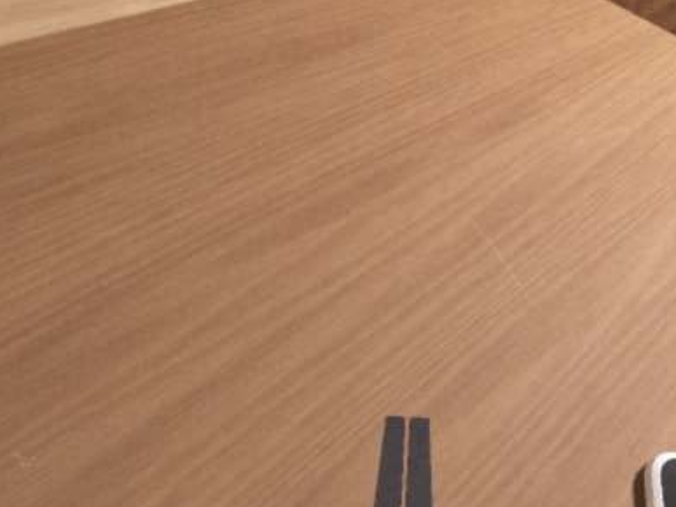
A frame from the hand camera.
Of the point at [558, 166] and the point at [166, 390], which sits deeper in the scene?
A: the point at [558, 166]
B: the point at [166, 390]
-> A
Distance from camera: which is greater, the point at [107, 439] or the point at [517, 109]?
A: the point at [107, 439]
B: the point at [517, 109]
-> B
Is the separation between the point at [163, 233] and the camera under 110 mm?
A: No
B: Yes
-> A
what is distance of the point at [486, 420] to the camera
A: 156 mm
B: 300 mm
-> A
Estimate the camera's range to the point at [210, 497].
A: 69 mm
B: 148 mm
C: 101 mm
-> B
